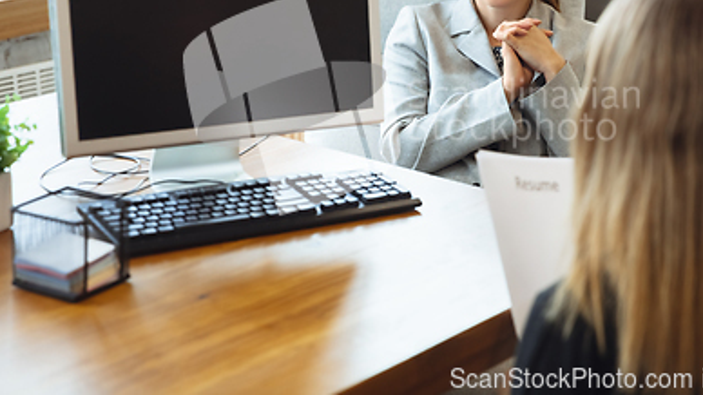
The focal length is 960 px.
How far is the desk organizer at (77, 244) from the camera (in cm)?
113.0
